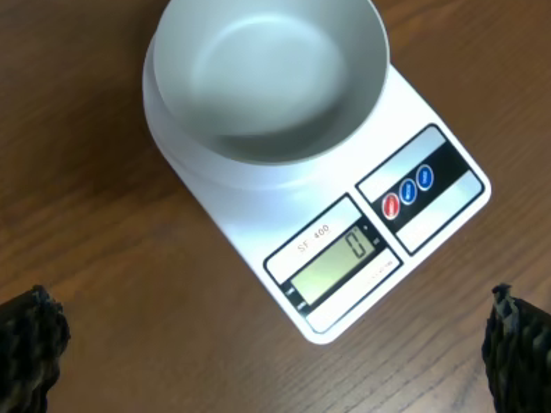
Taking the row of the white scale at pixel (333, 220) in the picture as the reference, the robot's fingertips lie below it.
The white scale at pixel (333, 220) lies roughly 18.0 centimetres from the fingertips.
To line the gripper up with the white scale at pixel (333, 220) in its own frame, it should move 3.3 centimetres to the right and 7.9 centimetres down.
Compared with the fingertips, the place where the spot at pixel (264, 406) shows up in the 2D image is lower.
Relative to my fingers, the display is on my right.
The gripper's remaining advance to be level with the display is 15.1 centimetres.
